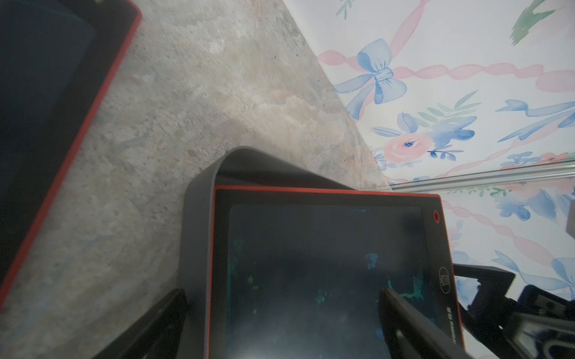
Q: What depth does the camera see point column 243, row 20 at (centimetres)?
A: 19.1
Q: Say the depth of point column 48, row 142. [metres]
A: 0.081
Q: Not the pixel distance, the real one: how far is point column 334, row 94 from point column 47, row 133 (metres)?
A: 0.360
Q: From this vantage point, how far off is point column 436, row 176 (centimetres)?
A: 67.5
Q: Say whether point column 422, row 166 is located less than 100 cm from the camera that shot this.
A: Yep
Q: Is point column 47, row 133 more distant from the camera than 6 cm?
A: Yep
